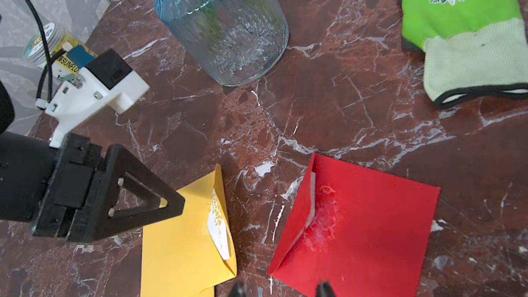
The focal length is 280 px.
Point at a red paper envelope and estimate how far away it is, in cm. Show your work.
Position in the image: (358, 225)
Endpoints: (283, 230), (421, 269)
Span in the image = √((421 - 283)² + (269 - 230)²) = 143 px
Real span ≈ 11.0 cm
Depth = focal length × real span / span in the image = 280 × 11.0 / 143 = 21.5 cm
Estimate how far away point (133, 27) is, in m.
0.57
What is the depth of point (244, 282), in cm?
24.7
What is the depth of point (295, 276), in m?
0.23
